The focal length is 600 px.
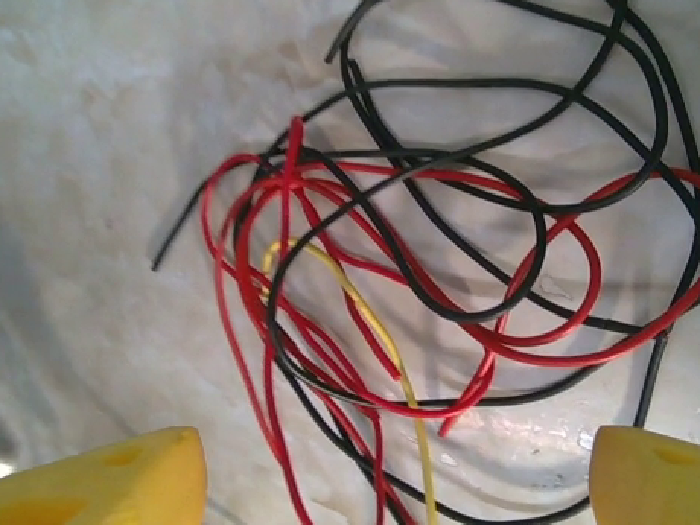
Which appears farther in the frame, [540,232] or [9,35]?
[9,35]

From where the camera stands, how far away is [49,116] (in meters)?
0.339

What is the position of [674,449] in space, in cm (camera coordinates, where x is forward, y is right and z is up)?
(7.9, 4.4, -2.5)

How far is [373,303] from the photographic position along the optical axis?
0.243m

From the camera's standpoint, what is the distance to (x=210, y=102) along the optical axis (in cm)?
27.5

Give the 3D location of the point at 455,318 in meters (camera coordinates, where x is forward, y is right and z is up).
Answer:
(0.195, 0.035, -0.018)

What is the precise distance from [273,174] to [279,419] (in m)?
0.112

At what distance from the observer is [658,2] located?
0.173 metres

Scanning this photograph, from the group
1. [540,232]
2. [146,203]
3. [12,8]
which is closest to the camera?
[540,232]

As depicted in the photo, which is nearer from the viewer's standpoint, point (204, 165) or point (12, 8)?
point (204, 165)

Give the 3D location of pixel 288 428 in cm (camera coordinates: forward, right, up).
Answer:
(27.6, -2.7, -7.4)

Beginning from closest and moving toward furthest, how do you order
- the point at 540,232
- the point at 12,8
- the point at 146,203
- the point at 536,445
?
1. the point at 540,232
2. the point at 536,445
3. the point at 146,203
4. the point at 12,8

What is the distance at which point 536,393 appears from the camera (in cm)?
21.0

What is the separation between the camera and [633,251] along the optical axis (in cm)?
18.8

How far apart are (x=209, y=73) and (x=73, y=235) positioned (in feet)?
0.431

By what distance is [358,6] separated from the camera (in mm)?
224

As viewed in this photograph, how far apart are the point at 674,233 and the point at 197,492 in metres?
0.158

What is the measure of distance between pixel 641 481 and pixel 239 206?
0.656 feet

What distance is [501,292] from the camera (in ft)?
0.701

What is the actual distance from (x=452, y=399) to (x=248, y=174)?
130 millimetres

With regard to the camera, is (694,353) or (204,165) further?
(204,165)

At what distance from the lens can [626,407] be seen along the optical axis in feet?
0.642

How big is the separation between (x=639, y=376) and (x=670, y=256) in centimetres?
4.1
